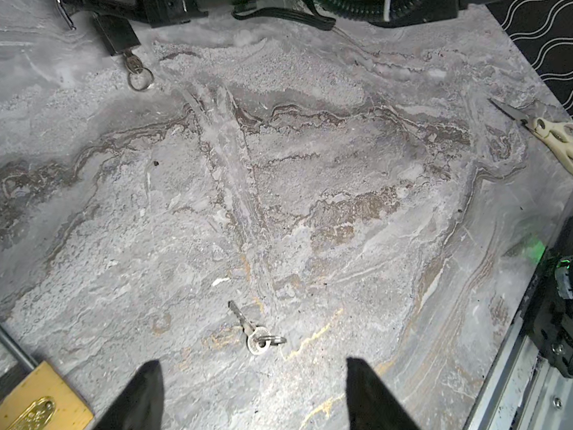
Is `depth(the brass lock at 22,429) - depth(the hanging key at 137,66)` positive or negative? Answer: Negative.
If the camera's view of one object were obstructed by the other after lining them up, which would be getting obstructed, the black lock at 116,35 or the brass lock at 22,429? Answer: The black lock.
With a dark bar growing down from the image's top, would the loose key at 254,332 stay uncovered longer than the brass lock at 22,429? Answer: No.
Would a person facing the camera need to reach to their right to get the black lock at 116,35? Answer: Yes.
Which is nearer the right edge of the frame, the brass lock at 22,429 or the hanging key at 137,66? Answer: The hanging key.
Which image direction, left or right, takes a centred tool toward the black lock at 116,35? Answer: Left.
